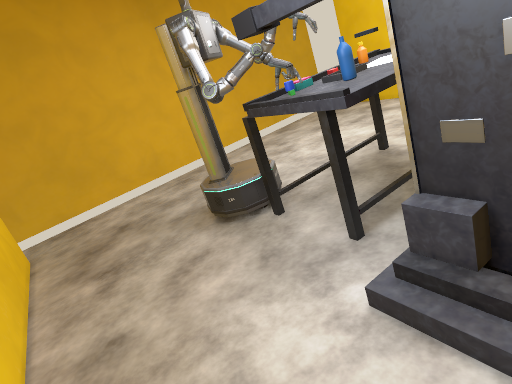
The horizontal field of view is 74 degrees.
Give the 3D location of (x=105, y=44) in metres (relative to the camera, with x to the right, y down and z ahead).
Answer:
(-1.719, -1.685, 3.904)

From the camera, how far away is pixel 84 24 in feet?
12.362

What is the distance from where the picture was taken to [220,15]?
4.595 metres

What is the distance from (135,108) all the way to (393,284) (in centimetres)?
379.0

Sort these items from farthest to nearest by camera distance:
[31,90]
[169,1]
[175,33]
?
[169,1] > [31,90] > [175,33]

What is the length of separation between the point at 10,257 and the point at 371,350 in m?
2.494

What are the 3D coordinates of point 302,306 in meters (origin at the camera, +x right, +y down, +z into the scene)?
(0.190, 0.468, 1.396)

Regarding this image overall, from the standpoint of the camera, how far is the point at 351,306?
4.300 feet

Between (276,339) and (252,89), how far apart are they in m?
4.257

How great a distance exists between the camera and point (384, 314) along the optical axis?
122.5cm

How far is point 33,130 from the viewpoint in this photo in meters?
3.645

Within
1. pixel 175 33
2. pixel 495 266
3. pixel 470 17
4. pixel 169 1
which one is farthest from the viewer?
pixel 169 1

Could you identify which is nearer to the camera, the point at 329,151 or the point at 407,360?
the point at 407,360

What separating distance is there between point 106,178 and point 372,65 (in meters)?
3.306

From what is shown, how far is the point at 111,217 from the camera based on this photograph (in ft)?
11.338

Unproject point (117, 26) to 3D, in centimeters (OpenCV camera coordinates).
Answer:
(-159.9, -191.0, 394.6)

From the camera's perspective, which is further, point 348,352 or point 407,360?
point 348,352

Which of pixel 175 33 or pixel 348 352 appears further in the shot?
pixel 175 33

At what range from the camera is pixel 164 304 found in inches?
68.03

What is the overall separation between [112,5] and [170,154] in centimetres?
180.8

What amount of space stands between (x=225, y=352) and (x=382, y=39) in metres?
4.011

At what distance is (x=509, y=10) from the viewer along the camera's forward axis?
780 millimetres

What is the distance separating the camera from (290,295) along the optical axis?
1483 mm
